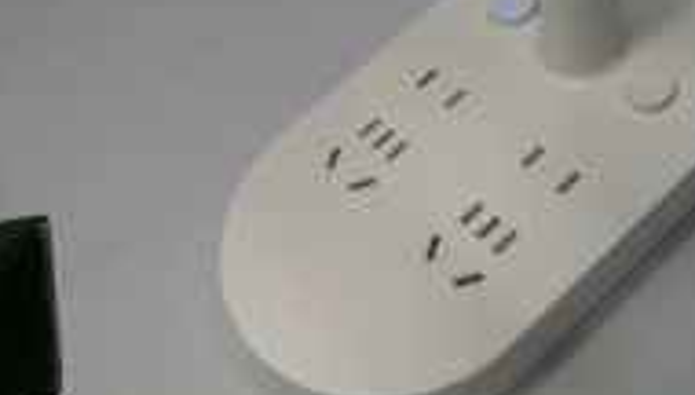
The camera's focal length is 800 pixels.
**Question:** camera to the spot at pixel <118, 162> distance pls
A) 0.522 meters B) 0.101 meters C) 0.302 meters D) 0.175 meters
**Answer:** C

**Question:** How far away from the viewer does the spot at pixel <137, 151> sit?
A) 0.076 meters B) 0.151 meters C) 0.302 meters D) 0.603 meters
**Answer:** C

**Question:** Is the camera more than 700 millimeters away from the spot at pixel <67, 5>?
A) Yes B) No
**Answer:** B

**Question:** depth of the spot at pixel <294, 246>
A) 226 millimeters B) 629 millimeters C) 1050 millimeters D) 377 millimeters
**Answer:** A

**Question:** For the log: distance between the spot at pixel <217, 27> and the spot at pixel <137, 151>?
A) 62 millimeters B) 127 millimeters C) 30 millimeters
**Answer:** A

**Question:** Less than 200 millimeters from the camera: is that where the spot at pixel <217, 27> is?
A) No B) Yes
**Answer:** A

